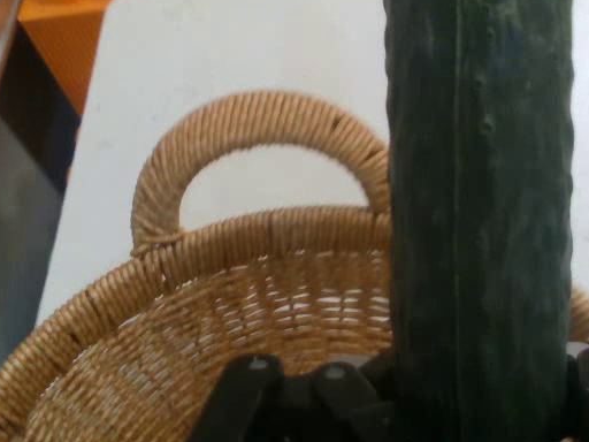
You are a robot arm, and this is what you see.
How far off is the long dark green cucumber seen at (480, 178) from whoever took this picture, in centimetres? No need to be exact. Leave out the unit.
11
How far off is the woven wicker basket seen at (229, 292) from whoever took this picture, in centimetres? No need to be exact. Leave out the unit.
29
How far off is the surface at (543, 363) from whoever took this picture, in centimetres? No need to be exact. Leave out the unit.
12
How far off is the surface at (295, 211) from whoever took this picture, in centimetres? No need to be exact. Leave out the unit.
27
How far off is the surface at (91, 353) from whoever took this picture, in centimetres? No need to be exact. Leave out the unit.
28
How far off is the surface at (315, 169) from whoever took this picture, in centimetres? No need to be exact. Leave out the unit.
40
